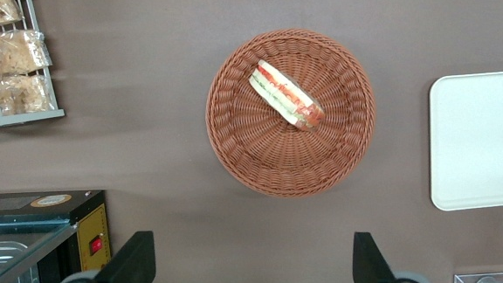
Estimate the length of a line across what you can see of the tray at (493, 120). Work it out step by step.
Actual size ≈ 26.4 cm
Edge pixels: (494, 72), (495, 205)
Size in pixels = √((495 - 494)² + (205 - 72)²) = 133 px
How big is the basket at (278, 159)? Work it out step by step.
Actual size ≈ 29.0 cm
Edge pixels: (206, 113), (374, 113)
Size in pixels = 374 - 206 = 168 px
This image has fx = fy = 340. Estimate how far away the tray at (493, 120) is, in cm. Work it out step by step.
Depth = focal length × actual size / size in pixels = 340 × 26.4 / 133 = 67.5 cm
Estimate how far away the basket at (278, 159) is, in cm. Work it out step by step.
Depth = focal length × actual size / size in pixels = 340 × 29.0 / 168 = 58.7 cm
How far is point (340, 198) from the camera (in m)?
0.67
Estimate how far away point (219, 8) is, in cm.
61.3
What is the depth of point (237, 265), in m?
0.68
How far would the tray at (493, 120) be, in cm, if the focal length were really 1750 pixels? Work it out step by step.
Depth = focal length × actual size / size in pixels = 1750 × 26.4 / 133 = 347.4 cm
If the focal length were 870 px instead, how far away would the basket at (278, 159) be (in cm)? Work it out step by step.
Depth = focal length × actual size / size in pixels = 870 × 29.0 / 168 = 150.2 cm
